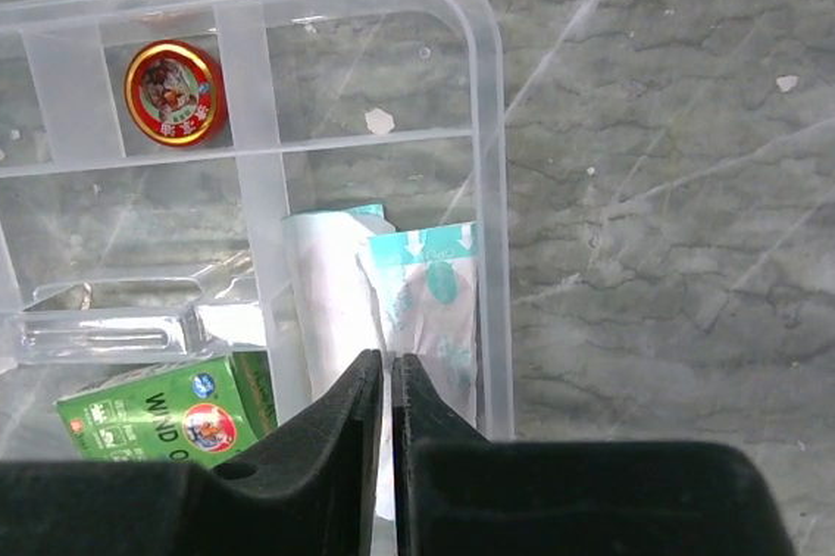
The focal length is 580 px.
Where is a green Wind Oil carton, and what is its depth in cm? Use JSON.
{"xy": [202, 412], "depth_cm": 15.6}
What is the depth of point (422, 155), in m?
0.150
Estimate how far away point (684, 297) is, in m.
0.153
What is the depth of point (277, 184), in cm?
15.6
